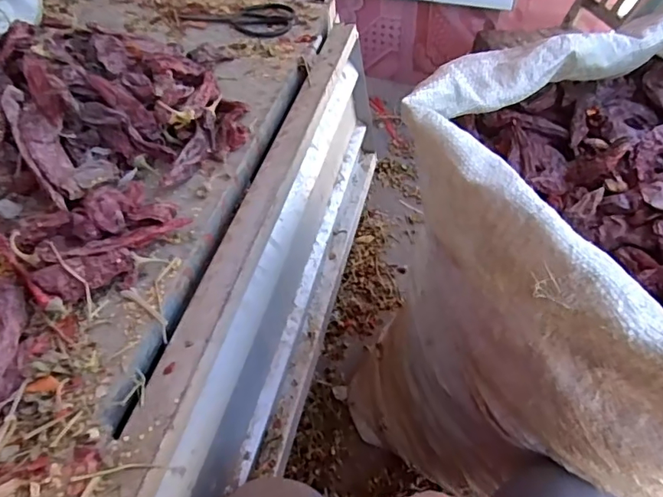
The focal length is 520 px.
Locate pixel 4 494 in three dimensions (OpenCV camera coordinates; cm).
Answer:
(-22.6, 17.0, 38.0)

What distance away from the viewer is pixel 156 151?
0.600m

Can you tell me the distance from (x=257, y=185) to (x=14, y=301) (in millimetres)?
259

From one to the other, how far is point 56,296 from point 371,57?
1.414 m

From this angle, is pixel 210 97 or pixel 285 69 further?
pixel 285 69

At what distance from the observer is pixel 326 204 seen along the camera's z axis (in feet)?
2.714

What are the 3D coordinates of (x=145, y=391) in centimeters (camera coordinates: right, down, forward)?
(-15.1, 11.7, 43.9)

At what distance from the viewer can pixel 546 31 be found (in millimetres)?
1321

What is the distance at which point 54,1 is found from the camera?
90.5cm

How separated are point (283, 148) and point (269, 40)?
0.243 meters

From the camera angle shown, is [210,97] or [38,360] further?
[210,97]

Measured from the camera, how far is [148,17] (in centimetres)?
85.5

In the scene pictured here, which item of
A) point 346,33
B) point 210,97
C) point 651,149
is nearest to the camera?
point 651,149

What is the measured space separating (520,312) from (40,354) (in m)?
0.389

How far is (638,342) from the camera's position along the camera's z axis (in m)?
0.282

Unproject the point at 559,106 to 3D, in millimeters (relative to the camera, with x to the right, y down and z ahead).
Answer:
(267, -167, 585)

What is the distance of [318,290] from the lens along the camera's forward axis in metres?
0.821

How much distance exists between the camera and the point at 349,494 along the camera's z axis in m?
0.905

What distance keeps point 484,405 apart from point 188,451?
340mm

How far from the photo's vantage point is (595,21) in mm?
1250

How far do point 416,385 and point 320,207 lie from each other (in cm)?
31.7

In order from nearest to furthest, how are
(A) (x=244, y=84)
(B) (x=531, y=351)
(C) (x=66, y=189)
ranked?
1. (B) (x=531, y=351)
2. (C) (x=66, y=189)
3. (A) (x=244, y=84)

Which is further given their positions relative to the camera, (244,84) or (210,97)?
(244,84)
